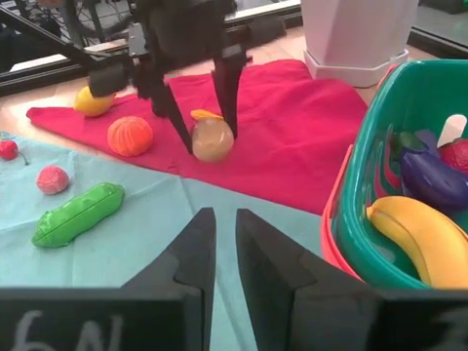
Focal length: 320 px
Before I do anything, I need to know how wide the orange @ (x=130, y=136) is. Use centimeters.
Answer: 5 centimeters
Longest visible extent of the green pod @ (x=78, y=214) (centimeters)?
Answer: 9 centimeters
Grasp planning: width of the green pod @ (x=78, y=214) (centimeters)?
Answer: 3 centimeters
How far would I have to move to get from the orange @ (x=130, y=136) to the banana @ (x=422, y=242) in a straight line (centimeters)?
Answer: 29 centimeters
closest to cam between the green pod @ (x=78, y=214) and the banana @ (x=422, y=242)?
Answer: the banana
